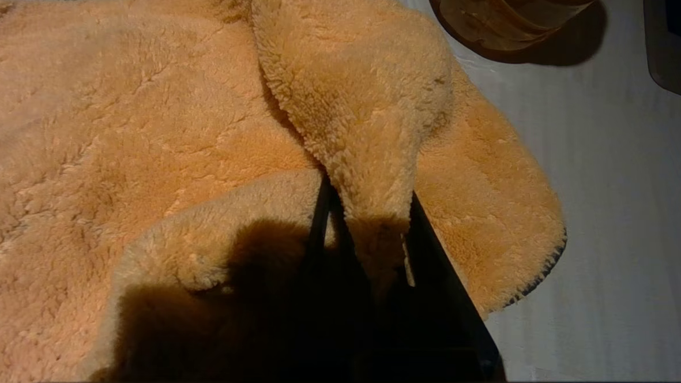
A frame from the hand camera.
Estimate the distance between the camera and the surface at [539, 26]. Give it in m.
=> 0.15
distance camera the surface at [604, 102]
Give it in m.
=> 0.17
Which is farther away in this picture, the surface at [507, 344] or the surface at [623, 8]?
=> surface at [623, 8]
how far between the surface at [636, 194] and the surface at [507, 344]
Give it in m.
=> 0.09
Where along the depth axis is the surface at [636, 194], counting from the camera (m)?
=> 0.16
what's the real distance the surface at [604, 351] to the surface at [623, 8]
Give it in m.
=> 0.17
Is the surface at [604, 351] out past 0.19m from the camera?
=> no
